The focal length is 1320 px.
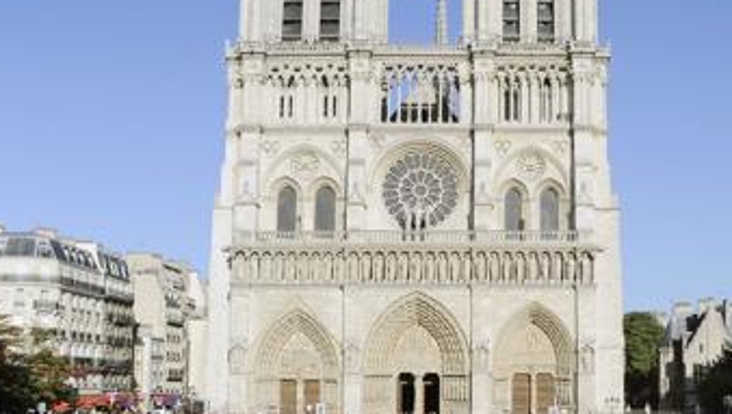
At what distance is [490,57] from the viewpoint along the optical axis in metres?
64.5

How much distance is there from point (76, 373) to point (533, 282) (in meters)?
24.1

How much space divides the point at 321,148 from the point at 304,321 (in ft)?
27.9

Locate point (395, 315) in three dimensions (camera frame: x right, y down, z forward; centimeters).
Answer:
(140, 514, 6312)

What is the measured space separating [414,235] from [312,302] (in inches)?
228

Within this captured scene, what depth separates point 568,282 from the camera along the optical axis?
61.9 meters

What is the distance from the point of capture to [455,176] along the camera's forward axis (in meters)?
65.0

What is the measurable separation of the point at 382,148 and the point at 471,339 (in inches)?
411

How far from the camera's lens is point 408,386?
2538 inches

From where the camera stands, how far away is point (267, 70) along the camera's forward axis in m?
65.7

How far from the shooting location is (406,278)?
62779mm

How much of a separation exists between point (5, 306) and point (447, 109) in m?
26.5

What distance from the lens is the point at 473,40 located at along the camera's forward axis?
215 ft

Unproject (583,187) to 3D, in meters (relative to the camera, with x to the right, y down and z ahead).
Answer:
(10.39, -0.92, 62.69)

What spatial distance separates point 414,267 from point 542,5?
15.2 meters

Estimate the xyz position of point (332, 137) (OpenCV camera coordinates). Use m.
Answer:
(-1.64, -3.41, 65.33)

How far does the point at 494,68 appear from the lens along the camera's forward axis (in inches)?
2549

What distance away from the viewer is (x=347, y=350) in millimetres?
62423
